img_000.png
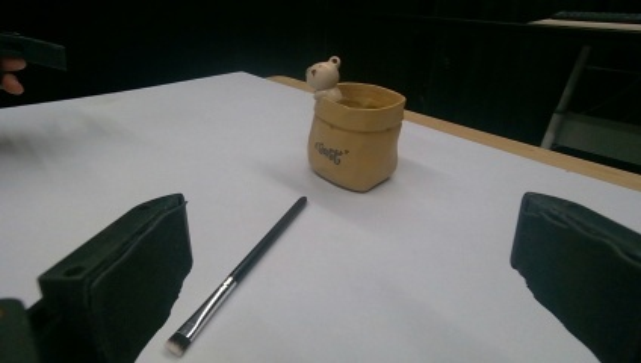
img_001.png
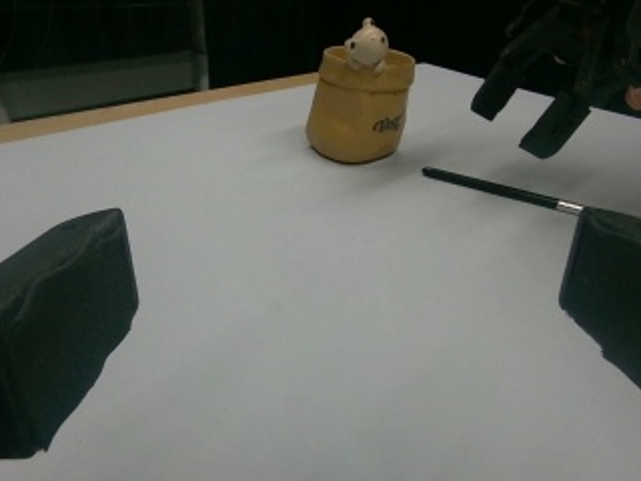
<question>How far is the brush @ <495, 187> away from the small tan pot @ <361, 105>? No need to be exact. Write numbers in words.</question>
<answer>twelve centimetres</answer>
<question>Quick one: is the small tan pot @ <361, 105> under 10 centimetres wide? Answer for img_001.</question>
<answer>yes</answer>
